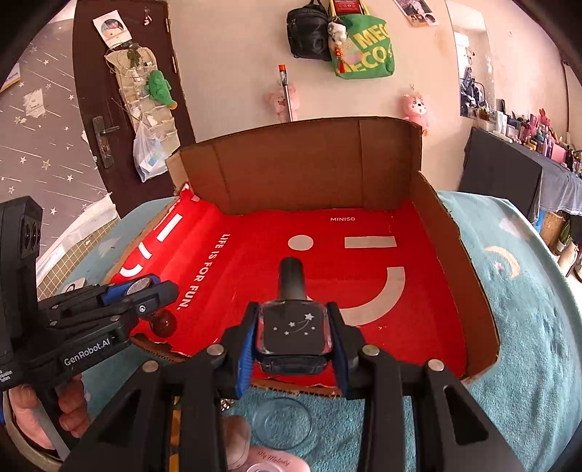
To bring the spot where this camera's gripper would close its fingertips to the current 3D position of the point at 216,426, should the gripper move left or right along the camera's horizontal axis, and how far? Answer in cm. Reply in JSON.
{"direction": "left", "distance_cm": 2.1}

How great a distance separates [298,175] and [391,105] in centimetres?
113.2

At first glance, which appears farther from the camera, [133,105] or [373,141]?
[133,105]

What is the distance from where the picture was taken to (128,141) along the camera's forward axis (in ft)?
2.535

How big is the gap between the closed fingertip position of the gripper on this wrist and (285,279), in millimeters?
21

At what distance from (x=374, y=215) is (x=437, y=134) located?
1.233 m

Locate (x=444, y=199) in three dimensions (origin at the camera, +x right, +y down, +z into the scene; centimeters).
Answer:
(27.2, -9.4, 32.1)

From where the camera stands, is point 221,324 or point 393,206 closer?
point 221,324

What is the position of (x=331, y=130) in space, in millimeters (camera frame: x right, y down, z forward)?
(50, -156, 251)

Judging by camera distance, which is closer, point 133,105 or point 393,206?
point 393,206

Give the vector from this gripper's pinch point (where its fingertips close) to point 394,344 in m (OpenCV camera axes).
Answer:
(0.085, 0.040, 0.032)

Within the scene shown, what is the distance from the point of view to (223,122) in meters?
1.215

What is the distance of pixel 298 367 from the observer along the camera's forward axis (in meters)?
0.089

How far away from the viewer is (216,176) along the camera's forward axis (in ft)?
1.074

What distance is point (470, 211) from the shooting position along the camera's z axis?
286 millimetres

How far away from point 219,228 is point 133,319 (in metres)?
0.249

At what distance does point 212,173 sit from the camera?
32.6cm

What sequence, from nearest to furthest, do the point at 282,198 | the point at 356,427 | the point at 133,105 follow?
1. the point at 356,427
2. the point at 282,198
3. the point at 133,105

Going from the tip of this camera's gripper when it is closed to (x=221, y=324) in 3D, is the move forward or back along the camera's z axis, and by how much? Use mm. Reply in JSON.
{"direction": "forward", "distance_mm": 74}

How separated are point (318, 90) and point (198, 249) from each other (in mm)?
1176

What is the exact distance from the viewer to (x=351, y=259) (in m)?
0.248

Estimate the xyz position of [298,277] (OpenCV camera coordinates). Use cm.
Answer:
(0.4, 1.5, 13.0)

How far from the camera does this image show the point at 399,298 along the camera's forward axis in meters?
0.194

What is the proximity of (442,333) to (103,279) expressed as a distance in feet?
1.658

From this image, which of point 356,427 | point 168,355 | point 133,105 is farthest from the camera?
point 133,105

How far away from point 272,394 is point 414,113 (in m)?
1.326

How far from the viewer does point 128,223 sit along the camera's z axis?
47.4 centimetres
